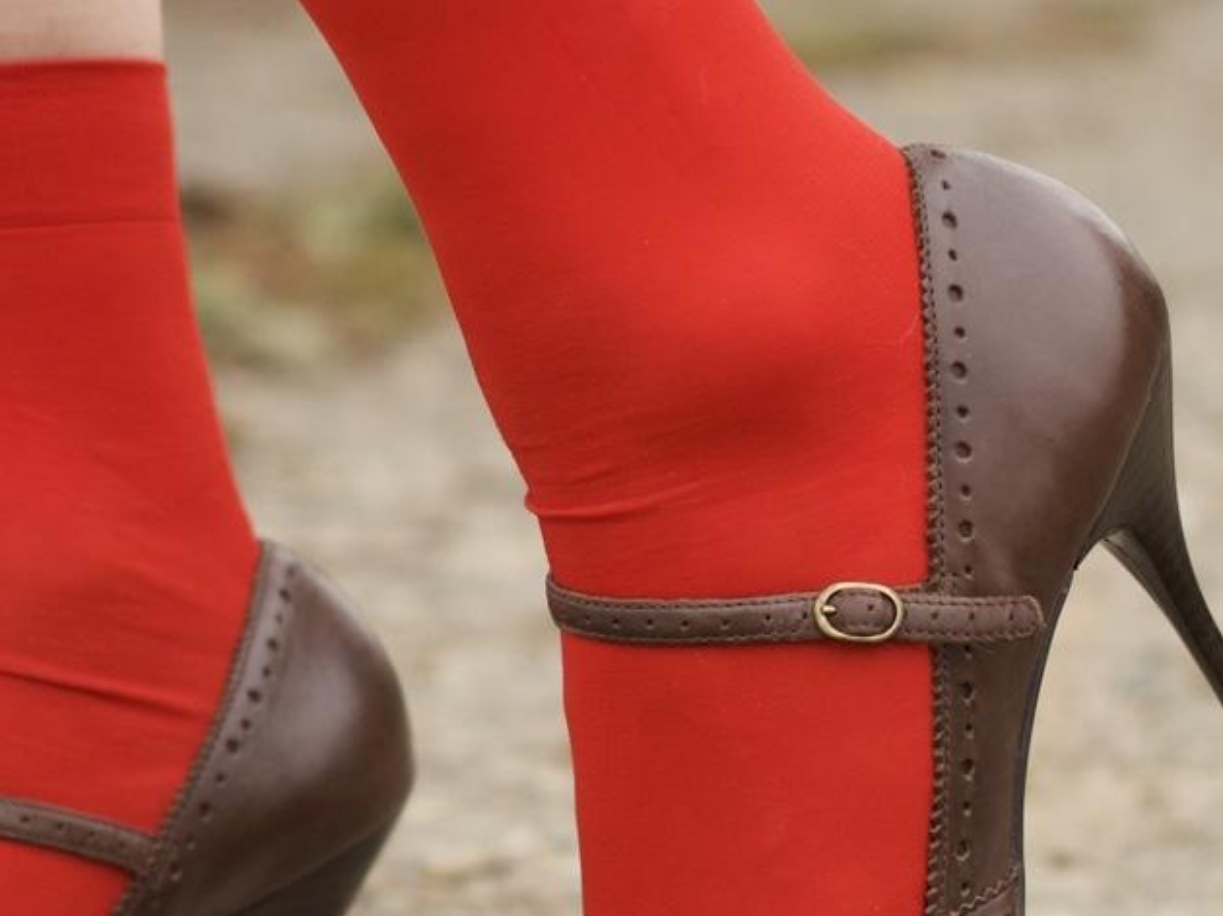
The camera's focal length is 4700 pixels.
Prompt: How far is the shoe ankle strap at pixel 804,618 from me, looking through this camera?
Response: About 32.2 inches

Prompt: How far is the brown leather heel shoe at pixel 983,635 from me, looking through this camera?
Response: About 32.5 inches

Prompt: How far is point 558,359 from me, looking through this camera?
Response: About 32.0 inches

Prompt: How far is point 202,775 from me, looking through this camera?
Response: About 36.1 inches

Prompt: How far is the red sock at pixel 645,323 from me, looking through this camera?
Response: About 31.9 inches

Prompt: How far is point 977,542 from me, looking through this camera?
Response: About 32.5 inches

